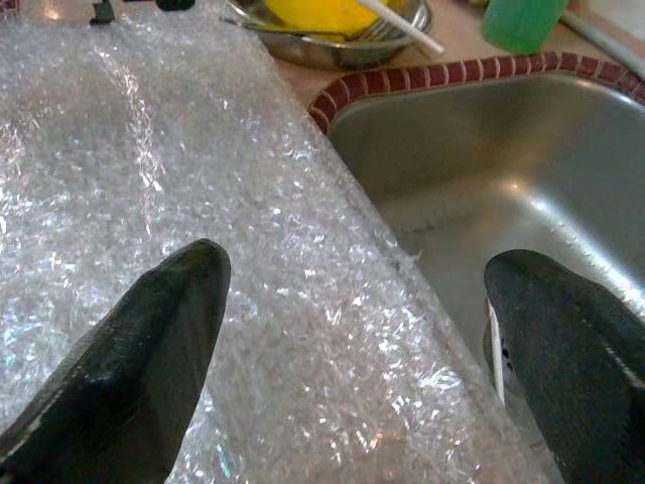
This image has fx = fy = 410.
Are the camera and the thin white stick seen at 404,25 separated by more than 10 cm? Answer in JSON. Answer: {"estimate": true}
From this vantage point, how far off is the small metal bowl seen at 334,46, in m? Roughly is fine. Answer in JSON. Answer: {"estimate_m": 0.27}
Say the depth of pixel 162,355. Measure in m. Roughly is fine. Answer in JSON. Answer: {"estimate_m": 0.06}
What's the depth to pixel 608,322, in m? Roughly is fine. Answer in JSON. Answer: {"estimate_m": 0.06}
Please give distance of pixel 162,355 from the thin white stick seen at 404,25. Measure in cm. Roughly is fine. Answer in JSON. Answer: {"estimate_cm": 29}
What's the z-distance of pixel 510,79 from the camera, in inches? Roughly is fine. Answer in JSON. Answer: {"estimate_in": 14}
